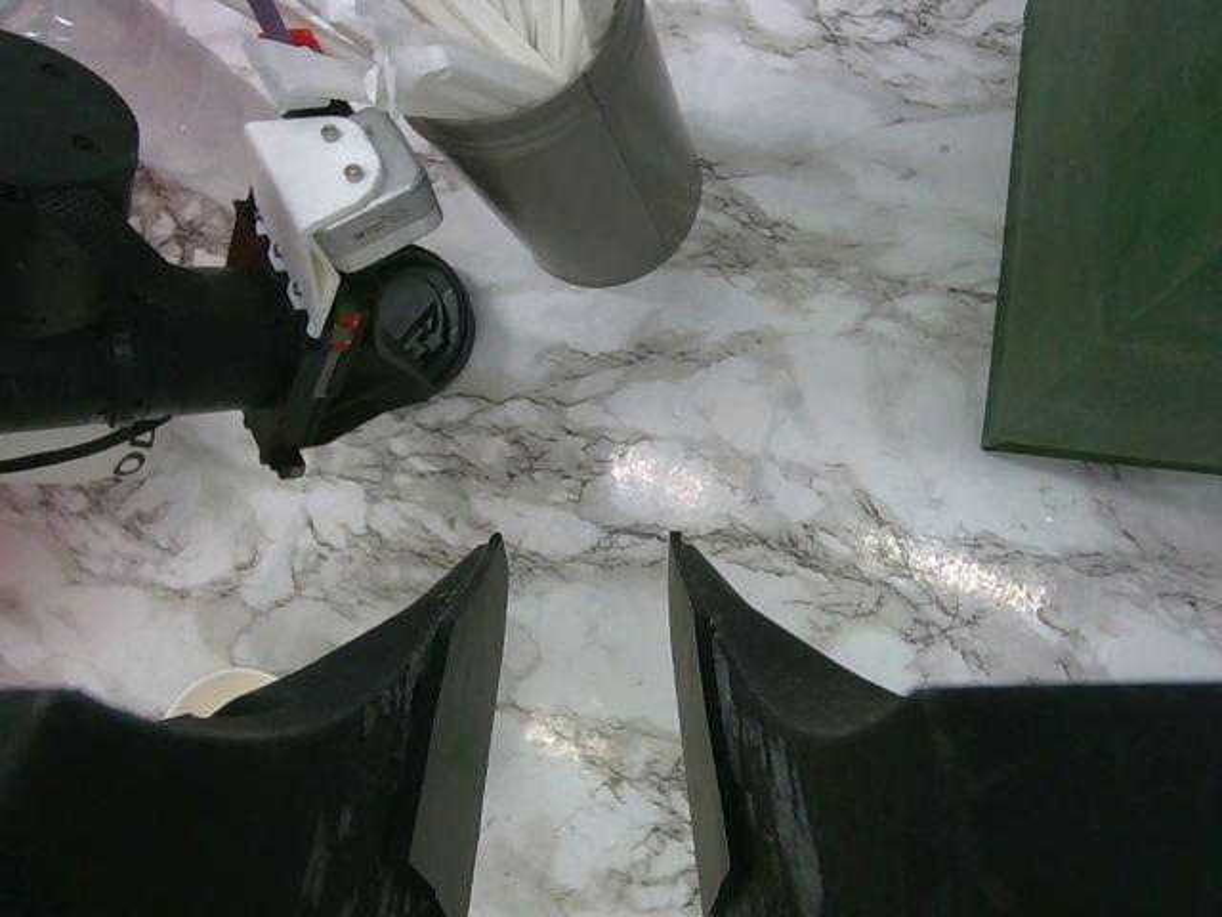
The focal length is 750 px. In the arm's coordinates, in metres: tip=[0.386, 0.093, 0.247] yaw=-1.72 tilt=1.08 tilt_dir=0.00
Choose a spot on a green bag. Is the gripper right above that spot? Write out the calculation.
Green bag: at (1110, 300)
Where the gripper would land: (728, 585)
Offset right in the image ≈ 0.120 m
Offset up in the image ≈ 0.066 m
Image right, in the arm's axes = (cos(yaw), sin(yaw)) = (cos(-1.72), sin(-1.72)) = (-0.149, -0.989)
Image up, in the arm's axes = (-sin(yaw), cos(yaw)) = (0.989, -0.149)
Move = offset right * image right + offset up * image up = 0.120 * (-0.149, -0.989) + 0.066 * (0.989, -0.149) = (0.047, -0.129) m
Target = tip + move = (0.386, 0.093) + (0.047, -0.129) = (0.433, -0.036) m
Length of the move = sqrt(0.047^2 + (-0.129)^2) = 0.137 m
Lined up (within 0.02 m)? 0.137 >= 0.02, so no
